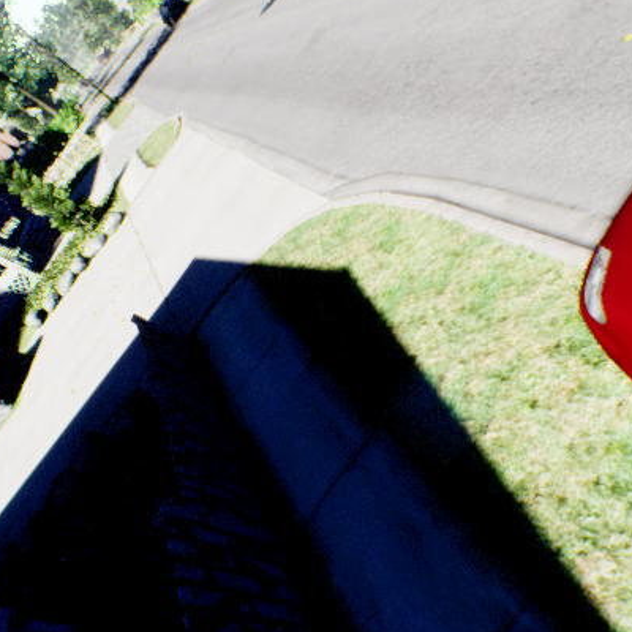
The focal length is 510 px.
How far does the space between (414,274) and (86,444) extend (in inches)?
233

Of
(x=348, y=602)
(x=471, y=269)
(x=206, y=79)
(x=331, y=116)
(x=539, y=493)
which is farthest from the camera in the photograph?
(x=206, y=79)

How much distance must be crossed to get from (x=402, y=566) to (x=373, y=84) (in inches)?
284

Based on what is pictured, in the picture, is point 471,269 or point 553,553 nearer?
point 553,553

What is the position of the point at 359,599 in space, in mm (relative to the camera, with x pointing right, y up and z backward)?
(329, -2017, -3683)

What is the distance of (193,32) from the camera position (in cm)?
3003

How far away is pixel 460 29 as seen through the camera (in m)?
6.95

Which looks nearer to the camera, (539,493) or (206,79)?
(539,493)

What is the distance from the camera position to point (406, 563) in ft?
11.6

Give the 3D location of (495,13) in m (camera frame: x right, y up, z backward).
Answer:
(2.45, 4.11, -6.50)

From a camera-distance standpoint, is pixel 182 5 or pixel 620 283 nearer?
pixel 620 283

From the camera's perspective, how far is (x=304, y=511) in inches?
177

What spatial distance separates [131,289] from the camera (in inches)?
470

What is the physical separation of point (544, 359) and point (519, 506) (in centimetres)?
102

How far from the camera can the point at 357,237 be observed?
602 cm

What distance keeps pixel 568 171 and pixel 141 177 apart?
15.9 meters

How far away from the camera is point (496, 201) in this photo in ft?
15.7

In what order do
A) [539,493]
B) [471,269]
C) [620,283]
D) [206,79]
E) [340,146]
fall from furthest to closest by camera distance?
1. [206,79]
2. [340,146]
3. [471,269]
4. [539,493]
5. [620,283]

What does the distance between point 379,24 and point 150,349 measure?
24.0ft

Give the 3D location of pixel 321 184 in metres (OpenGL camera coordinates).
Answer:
(0.11, 2.02, -7.66)

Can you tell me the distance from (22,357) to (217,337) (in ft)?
33.2

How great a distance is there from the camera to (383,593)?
11.7 ft

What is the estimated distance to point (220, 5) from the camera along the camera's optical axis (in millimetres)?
27817
